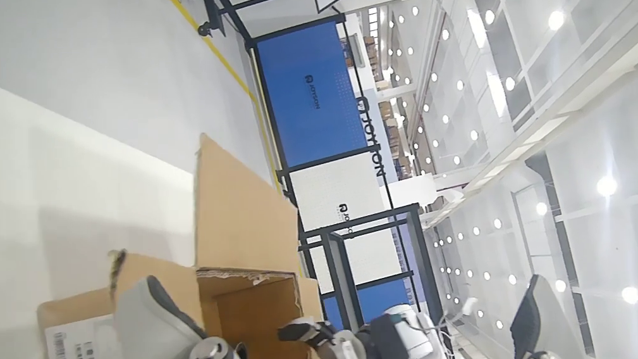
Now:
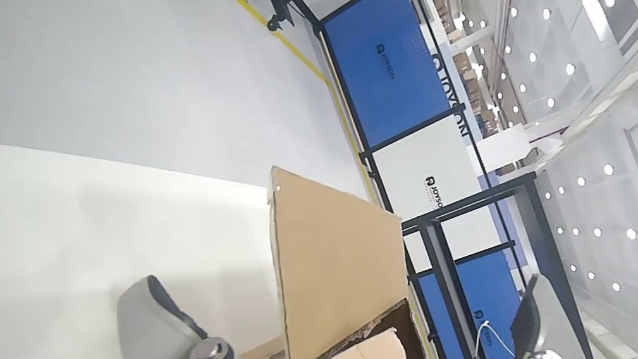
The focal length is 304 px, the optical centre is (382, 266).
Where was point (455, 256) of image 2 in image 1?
[357, 280]
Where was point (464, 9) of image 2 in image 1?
[393, 64]
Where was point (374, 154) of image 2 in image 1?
[291, 174]
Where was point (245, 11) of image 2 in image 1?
[177, 11]
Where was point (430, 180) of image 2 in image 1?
[343, 207]
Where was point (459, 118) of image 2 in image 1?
[377, 158]
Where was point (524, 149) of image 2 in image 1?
[432, 195]
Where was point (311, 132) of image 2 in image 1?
[230, 140]
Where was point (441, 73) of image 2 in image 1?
[363, 115]
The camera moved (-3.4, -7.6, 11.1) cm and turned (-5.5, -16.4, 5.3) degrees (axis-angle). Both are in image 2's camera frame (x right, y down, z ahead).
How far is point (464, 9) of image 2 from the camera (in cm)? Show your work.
Same point in image 1: (393, 64)
Lens distortion: too large to triangulate
Depth by eye ≈ 483.0 cm
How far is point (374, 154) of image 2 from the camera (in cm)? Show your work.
Same point in image 1: (291, 174)
Lens distortion: small
With the camera's turn undone = (291, 174) rotated by (5.5, 16.4, -5.3) degrees = (370, 151)
Shift in x = 370 − 374 = -4 px, too small to triangulate
Depth by eye ≈ 315.8 cm
